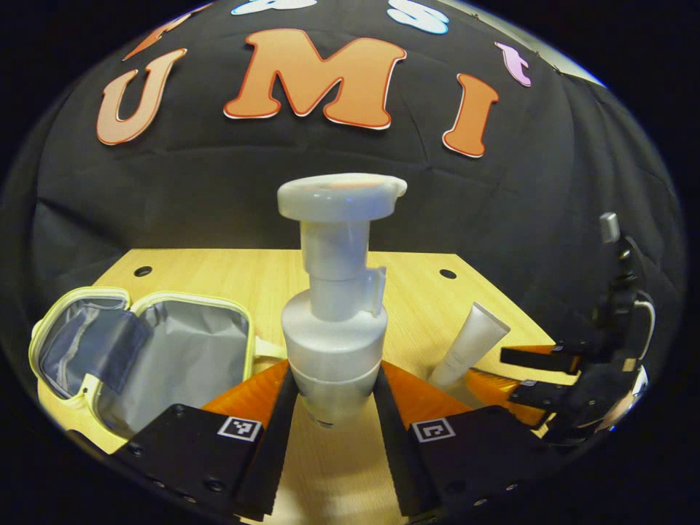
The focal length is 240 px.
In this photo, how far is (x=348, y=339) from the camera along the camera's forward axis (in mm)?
92

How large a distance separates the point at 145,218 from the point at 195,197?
7.85 inches

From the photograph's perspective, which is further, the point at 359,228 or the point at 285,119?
the point at 285,119

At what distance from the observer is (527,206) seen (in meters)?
0.756

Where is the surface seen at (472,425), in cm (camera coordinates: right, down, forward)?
(4.9, 7.1, 5.9)

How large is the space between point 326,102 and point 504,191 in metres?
0.684

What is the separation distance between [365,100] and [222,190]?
0.428 m

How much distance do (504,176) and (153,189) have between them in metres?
1.105

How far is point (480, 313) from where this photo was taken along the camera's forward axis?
246 millimetres

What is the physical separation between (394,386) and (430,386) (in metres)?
0.021

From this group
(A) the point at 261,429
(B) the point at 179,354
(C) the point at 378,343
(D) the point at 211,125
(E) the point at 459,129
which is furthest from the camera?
(E) the point at 459,129

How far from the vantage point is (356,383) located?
0.105 meters

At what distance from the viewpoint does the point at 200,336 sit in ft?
1.080

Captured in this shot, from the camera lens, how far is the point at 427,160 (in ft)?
1.855

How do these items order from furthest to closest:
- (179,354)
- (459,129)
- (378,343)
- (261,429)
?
1. (459,129)
2. (179,354)
3. (378,343)
4. (261,429)

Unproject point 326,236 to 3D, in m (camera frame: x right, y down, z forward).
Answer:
(-0.008, -0.010, 0.077)

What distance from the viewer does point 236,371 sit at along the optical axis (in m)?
0.278

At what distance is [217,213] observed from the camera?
1.714 ft

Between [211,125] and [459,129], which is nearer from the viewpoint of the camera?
[211,125]

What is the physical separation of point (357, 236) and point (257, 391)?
10.3 centimetres

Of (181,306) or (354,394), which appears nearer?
(354,394)

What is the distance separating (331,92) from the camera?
1.302 feet

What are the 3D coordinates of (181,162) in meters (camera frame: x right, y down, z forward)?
(-0.405, -0.283, 0.408)
